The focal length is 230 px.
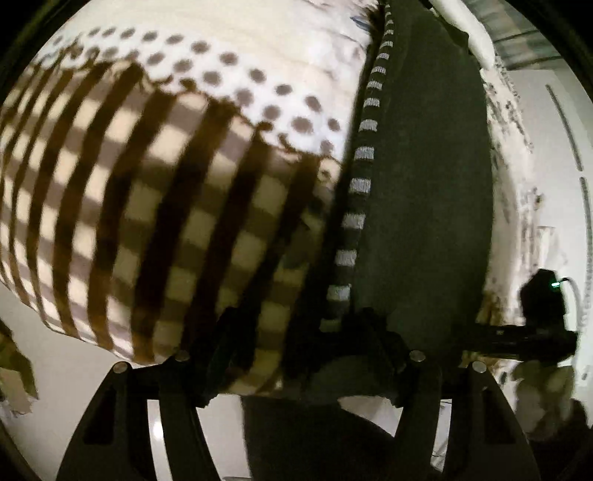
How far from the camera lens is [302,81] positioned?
11.9 centimetres

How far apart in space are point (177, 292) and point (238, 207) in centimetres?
5.3

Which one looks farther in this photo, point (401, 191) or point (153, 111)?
point (401, 191)

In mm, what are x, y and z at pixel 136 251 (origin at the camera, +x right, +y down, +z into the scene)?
(-78, -1, 91)

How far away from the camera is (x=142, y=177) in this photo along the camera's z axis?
0.09m

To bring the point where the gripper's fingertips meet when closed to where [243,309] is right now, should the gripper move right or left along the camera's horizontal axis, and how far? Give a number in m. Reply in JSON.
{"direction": "left", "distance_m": 0.028}

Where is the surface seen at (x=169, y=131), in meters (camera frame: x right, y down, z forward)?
(-0.066, -0.063, 0.092)

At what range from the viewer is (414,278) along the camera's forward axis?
0.12 meters

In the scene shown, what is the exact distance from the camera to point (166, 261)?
98 millimetres

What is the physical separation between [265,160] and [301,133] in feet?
0.10

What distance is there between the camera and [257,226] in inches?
4.49

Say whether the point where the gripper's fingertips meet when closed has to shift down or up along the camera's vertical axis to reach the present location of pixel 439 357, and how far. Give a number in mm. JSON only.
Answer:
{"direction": "down", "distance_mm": 36}

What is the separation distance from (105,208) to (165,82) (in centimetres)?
7.9

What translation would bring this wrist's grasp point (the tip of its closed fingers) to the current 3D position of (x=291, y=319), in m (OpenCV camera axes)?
(-0.003, 0.001, -0.012)

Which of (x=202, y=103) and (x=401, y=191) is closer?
(x=202, y=103)

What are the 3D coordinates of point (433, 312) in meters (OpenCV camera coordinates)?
(0.085, 0.038, 0.120)

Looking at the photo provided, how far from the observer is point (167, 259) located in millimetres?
98

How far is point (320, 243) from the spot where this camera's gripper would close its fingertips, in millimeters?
43

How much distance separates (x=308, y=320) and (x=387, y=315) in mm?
46

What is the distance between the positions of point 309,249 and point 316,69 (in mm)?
129

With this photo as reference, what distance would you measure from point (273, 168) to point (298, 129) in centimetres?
3.1

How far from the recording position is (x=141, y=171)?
8.8 centimetres

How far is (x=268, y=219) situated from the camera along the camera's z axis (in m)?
0.12

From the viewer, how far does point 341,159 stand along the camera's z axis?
12.8 cm
